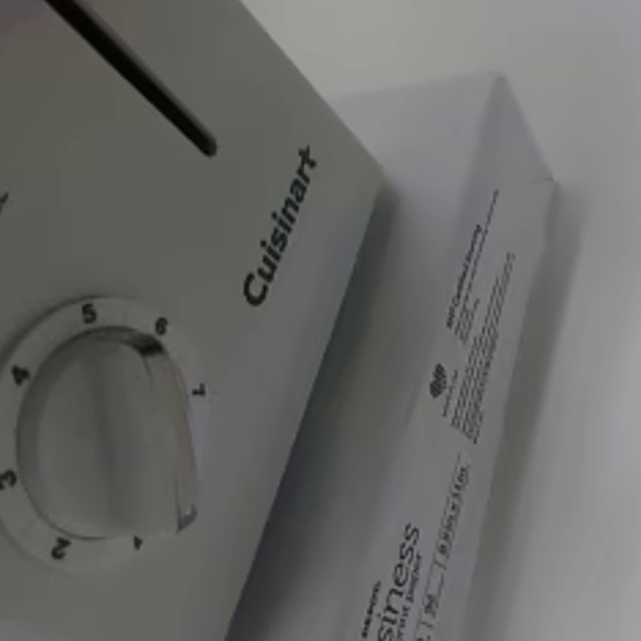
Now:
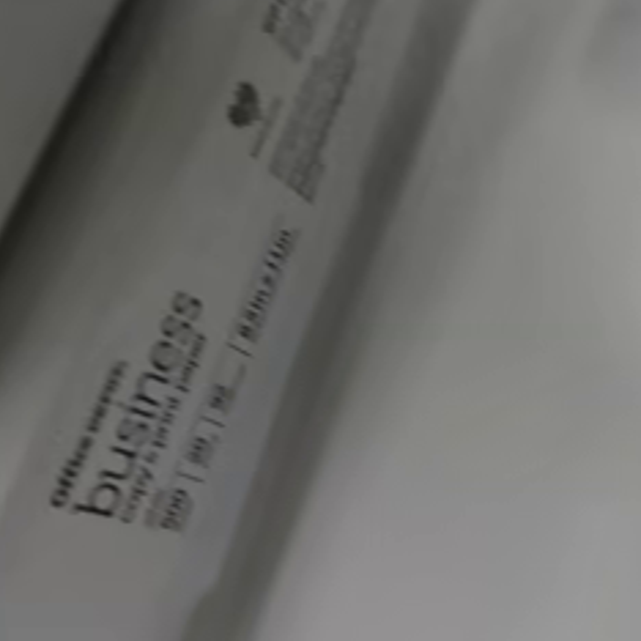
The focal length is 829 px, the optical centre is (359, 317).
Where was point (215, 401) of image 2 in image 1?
[427, 607]
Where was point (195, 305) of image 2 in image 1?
[416, 532]
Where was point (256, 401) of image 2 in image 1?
[450, 604]
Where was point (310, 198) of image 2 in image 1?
[476, 440]
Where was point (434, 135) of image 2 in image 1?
[554, 382]
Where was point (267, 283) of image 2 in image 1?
[453, 509]
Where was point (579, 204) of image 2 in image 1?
out of view
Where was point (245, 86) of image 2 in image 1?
[438, 367]
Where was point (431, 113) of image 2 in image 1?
[549, 365]
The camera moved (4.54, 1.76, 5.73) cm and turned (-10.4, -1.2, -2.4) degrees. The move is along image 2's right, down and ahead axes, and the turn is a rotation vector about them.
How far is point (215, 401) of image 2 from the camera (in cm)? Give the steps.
In image 1: (427, 607)
Lens distortion: small
With the camera's turn undone = (427, 607) rotated by (10.4, 1.2, 2.4) degrees = (432, 450)
Disparity in x = 432 - 215 = 217 px
Pixels from centre = 432 - 359 = 73 px
Depth = (focal length * move right - pixels from centre * move ahead) / disparity = (829 * 4.54 - 73 * 5.73) / 217 = (3763.66 - 418.29) / 217 = 3345.37 / 217 = 15.4 cm
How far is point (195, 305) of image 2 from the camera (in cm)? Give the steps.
In image 1: (416, 532)
Lens distortion: small
With the camera's turn undone = (416, 532) rotated by (10.4, 1.2, 2.4) degrees = (426, 380)
Disparity in x = 426 - 195 = 231 px
Pixels from centre = 426 - 359 = 67 px
Depth = (focal length * move right - pixels from centre * move ahead) / disparity = (829 * 4.54 - 67 * 5.73) / 231 = (3763.66 - 383.91) / 231 = 3379.75 / 231 = 14.6 cm
